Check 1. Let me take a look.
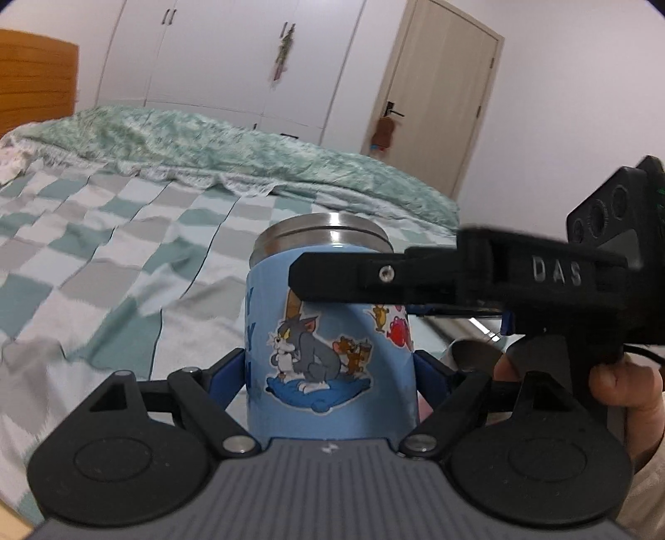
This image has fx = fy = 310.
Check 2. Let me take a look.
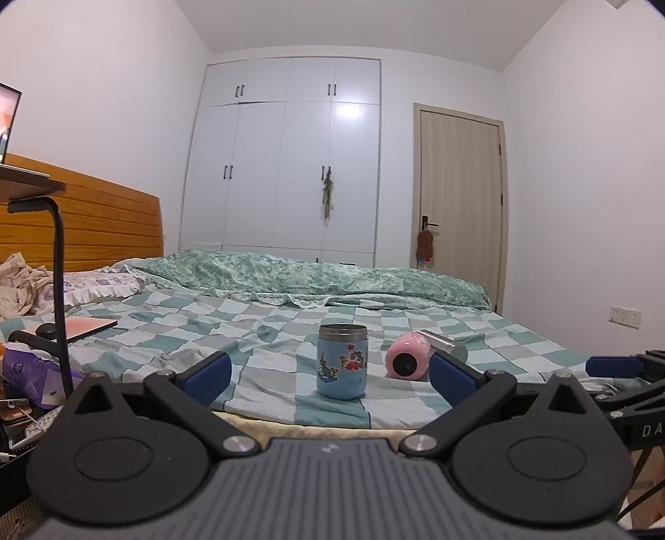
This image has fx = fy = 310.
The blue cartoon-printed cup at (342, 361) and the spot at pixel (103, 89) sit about 204 centimeters from each other.
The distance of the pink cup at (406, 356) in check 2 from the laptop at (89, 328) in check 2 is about 78 centimeters.
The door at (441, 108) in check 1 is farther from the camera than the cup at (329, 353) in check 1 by 190 centimeters.
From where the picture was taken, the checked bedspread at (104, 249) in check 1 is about 39 centimeters away.
